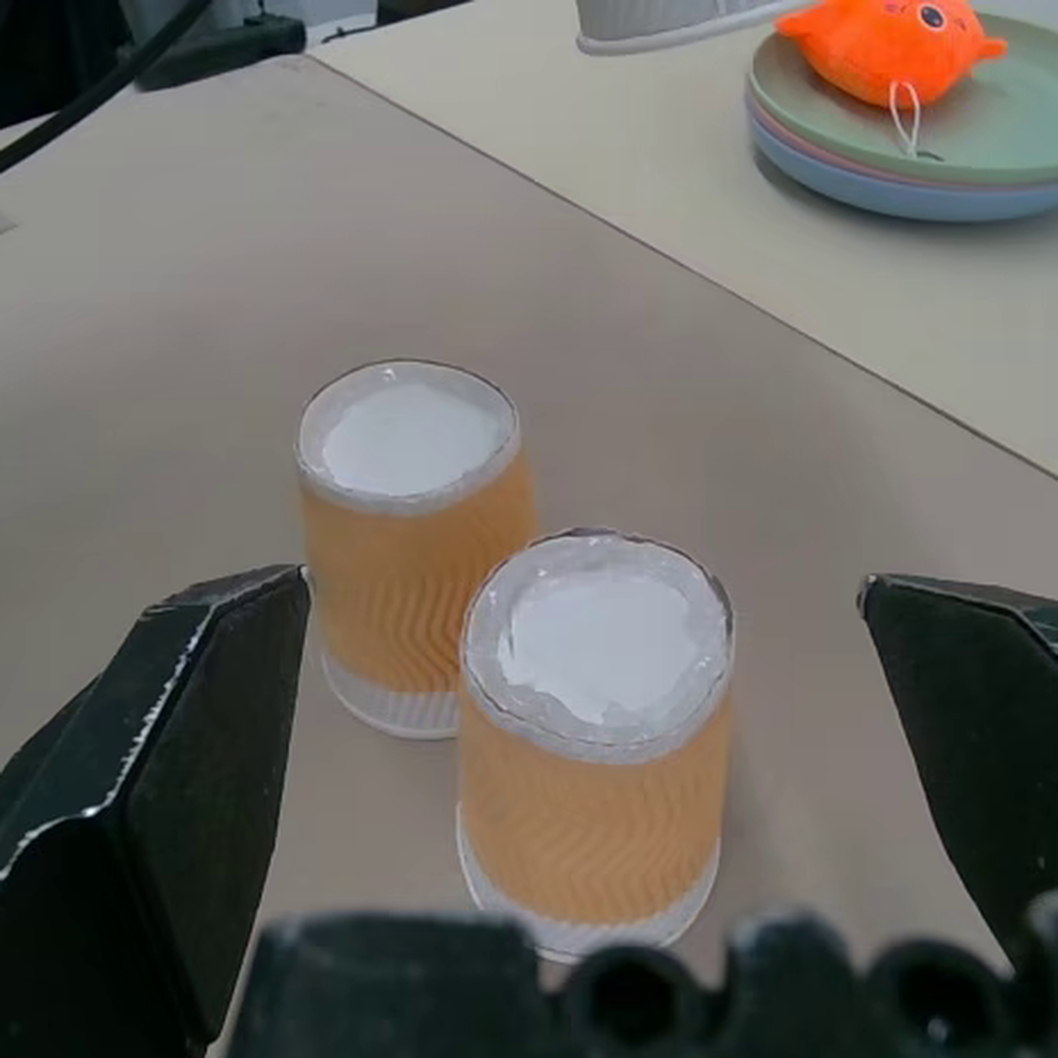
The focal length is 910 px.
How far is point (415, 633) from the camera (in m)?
0.220
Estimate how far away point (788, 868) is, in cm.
22.3
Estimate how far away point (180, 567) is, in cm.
29.2
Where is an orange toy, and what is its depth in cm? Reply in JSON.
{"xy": [883, 44], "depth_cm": 44.7}
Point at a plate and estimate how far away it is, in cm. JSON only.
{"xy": [959, 133], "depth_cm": 45.7}
